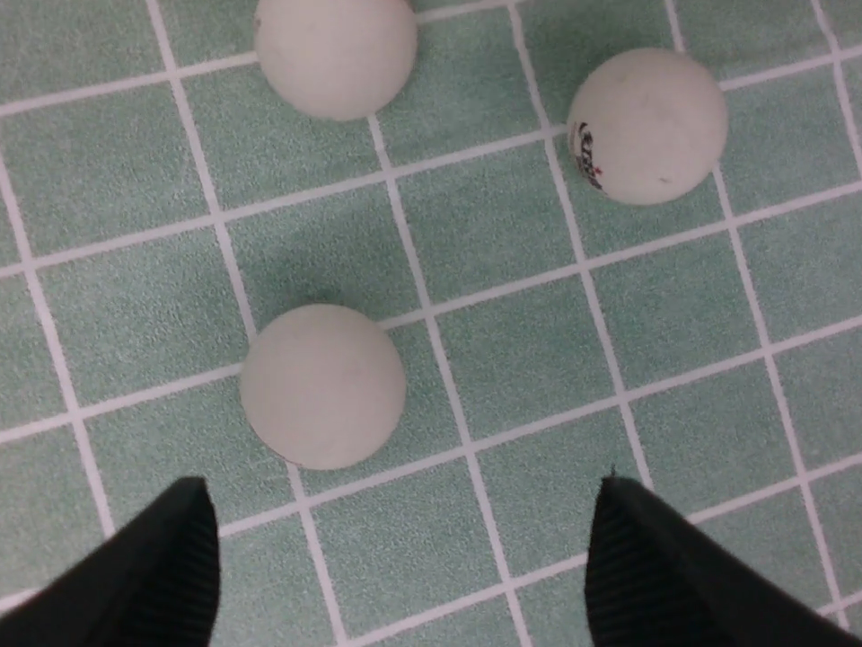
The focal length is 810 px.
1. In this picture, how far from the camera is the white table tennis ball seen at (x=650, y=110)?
7.9 in
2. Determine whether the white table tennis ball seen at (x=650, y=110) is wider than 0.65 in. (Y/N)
Y
